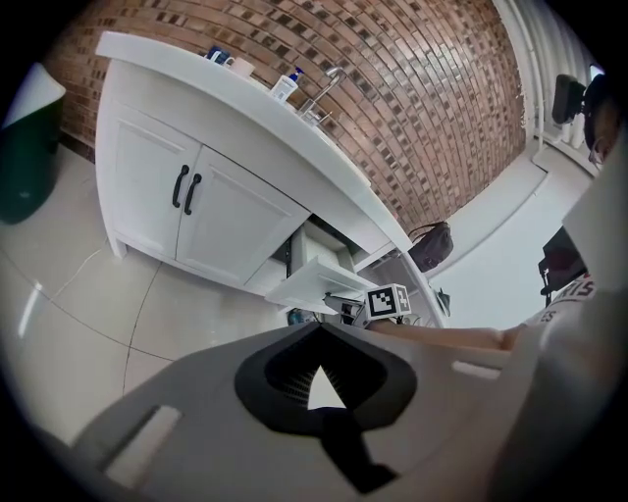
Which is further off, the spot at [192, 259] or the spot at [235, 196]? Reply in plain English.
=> The spot at [192, 259] is further away.
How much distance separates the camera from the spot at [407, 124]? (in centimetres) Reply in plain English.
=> The spot at [407, 124] sits about 56.0 cm away.
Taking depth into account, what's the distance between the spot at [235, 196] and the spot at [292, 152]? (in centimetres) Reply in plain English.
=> It's about 16.8 cm.
